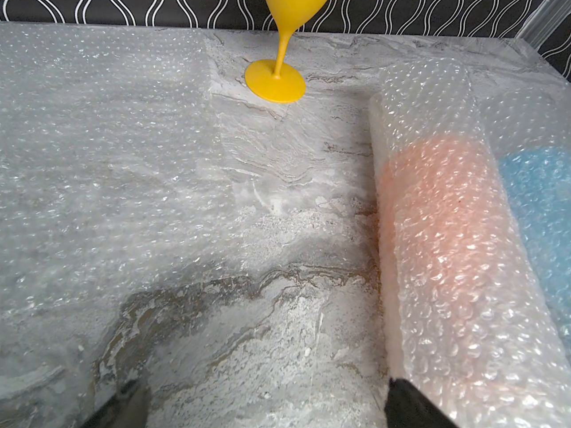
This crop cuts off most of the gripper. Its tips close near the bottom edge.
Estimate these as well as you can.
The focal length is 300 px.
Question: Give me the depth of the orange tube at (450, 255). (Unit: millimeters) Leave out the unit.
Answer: 199

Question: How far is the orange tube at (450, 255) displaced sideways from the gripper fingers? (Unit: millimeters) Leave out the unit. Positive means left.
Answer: -119

